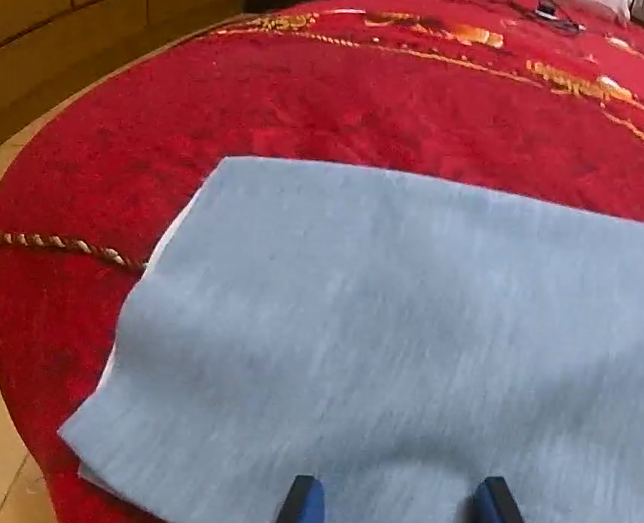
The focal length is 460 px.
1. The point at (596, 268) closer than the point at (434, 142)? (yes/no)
yes
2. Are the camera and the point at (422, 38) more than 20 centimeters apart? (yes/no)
yes
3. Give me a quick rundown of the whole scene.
A grayish-blue piece of cloth is laid out fairly flat, with a bit of white showing along its left edge. It sits on a rounded red fabric surface with gold patterning and a twisted cord-like line. Two dark gripper tips with blue on them poke in at the bottom, and there's a small dark item with a cable near the top right.
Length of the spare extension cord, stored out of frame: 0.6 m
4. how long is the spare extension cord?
The spare extension cord is 0.6 m long.
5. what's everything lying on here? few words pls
Red fabric with gold trim
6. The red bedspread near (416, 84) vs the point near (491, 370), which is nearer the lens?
the point near (491, 370)
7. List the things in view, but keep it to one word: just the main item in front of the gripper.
Cloth
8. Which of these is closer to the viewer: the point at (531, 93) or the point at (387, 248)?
the point at (387, 248)
